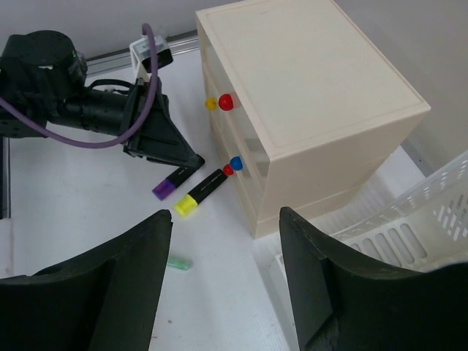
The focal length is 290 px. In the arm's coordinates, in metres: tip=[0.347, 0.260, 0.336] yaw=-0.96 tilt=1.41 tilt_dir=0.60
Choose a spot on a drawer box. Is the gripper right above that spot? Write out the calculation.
Drawer box: pixel (307, 95)
Where the gripper would land: (224, 301)
Gap right in the image ≈ 0.079 m
Gap up in the image ≈ 0.152 m
Image right, in the arm's axes = (cos(yaw), sin(yaw)) = (cos(-0.96), sin(-0.96)) = (0.574, -0.819)
Image up, in the arm's axes = (-sin(yaw), cos(yaw)) = (0.819, 0.574)
Move = gap right · image right + gap up · image up = 0.079 · (0.574, -0.819) + 0.152 · (0.819, 0.574) = (0.170, 0.023) m
Goal = tip + move = (0.347, 0.260) + (0.170, 0.023) = (0.517, 0.283) m
Distance to move = √(0.170² + 0.023²) = 0.172 m
Lined up (within 0.02 m)? 0.172 ≥ 0.02, so no
